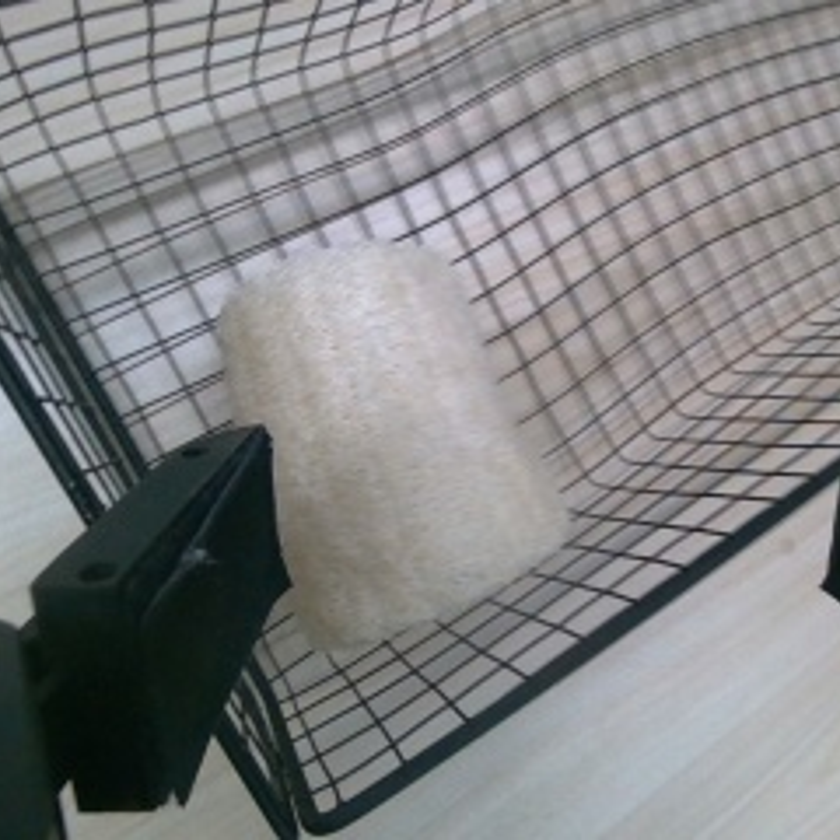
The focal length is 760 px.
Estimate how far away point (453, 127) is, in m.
0.224
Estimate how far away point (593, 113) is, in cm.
24.2
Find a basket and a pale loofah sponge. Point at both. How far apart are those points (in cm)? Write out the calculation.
Basket: at (764, 201), depth ≈ 26.6 cm
Pale loofah sponge: at (418, 498), depth ≈ 14.8 cm
Offset across the image ≈ 14.6 cm
Depth offset = 26.6 − 14.8 = 11.8 cm
Total distance = √(offset across the image² + depth offset²) = √(14.6² + 11.8²) = 18.8 cm
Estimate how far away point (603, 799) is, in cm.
23.4
